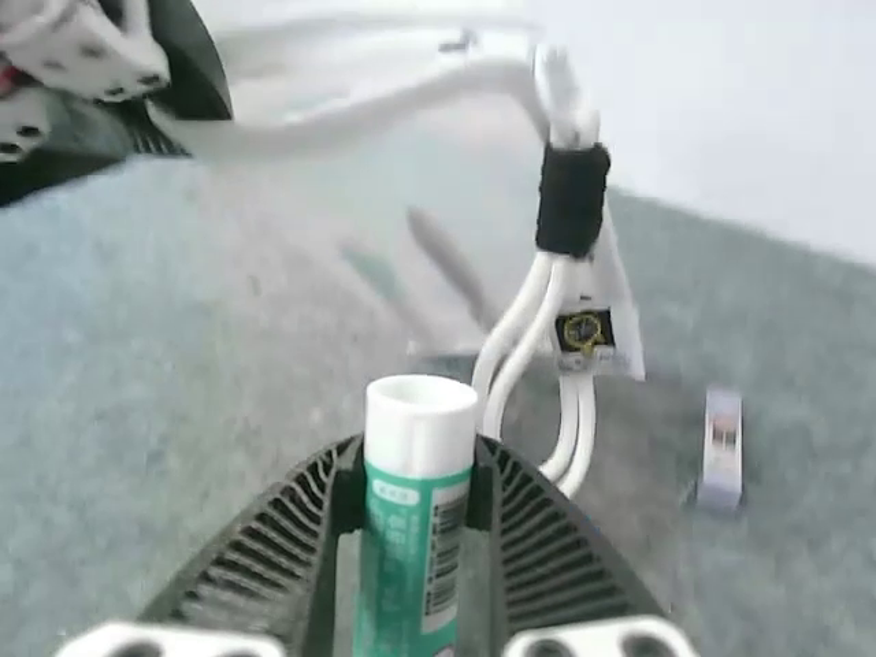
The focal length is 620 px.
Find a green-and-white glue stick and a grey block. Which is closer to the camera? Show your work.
Green-and-white glue stick: pixel (411, 507), depth ≈ 11.2 cm
Grey block: pixel (720, 444), depth ≈ 26.8 cm
Comparison: 11.2 < 26.8
Closer to the camera: green-and-white glue stick
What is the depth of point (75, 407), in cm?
32.1
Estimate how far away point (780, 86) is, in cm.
38.4
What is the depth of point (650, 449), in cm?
27.7
